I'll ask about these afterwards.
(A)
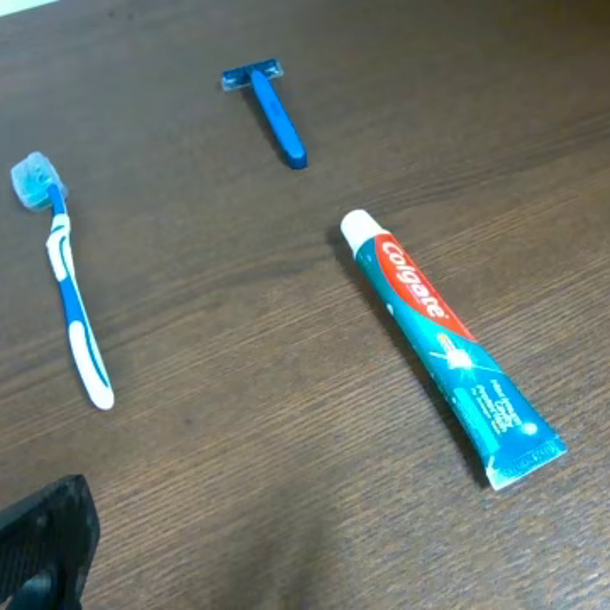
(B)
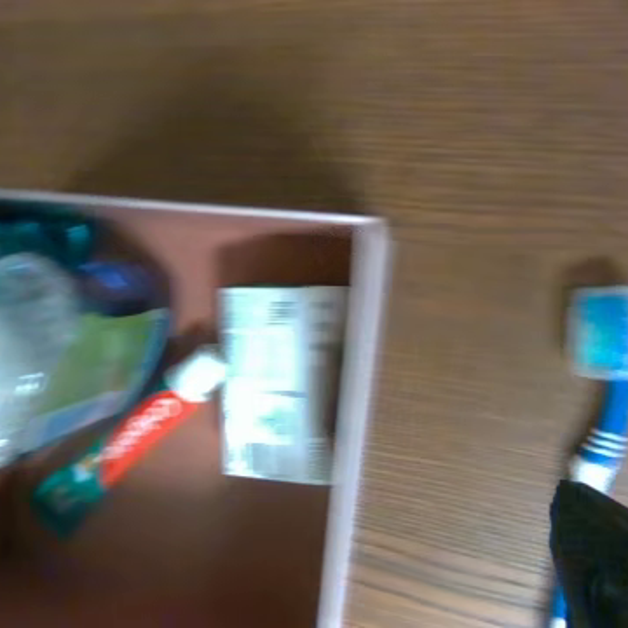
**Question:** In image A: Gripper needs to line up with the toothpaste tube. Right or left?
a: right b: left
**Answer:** a

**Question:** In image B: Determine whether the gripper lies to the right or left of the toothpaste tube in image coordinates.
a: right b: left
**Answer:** a

